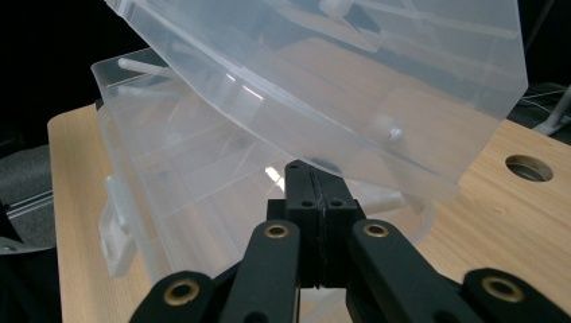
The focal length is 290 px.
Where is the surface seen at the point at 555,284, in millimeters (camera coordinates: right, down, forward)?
(239, 109, 258)

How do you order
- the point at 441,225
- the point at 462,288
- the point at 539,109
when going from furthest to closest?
1. the point at 539,109
2. the point at 441,225
3. the point at 462,288

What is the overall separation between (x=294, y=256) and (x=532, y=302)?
42 mm

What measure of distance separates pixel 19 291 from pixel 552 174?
0.624 metres

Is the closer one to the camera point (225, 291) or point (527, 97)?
point (225, 291)

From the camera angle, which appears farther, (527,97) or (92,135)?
(527,97)

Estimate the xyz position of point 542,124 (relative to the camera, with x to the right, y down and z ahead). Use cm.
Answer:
(124.3, -17.9, 140.5)

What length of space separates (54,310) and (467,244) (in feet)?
1.412

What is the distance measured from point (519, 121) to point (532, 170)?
1444mm

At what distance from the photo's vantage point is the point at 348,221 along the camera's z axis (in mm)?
78

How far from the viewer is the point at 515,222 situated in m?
0.307

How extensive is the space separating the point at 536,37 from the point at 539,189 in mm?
1783

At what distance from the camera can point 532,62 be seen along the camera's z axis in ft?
5.407

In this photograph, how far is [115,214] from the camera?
0.219 meters

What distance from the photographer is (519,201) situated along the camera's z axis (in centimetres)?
32.7

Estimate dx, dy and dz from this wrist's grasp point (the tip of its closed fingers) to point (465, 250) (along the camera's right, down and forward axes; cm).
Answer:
(16.8, 8.2, 17.3)

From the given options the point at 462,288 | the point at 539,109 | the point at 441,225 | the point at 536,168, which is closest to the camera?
the point at 462,288

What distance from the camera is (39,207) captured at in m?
1.252

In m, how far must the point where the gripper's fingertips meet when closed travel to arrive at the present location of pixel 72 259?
0.316

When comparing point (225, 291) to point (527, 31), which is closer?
point (225, 291)

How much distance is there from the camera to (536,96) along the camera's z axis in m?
1.602

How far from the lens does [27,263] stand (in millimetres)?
368

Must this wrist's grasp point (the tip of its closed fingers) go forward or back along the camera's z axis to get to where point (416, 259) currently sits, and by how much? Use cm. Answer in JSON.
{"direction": "back", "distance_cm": 5.3}

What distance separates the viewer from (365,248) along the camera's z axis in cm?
6.3

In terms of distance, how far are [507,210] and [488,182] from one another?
0.142 feet

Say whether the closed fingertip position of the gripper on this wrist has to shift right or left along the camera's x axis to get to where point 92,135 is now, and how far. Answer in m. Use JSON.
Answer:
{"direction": "left", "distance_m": 0.322}

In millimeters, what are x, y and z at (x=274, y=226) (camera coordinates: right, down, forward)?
(-3, 16, 72)
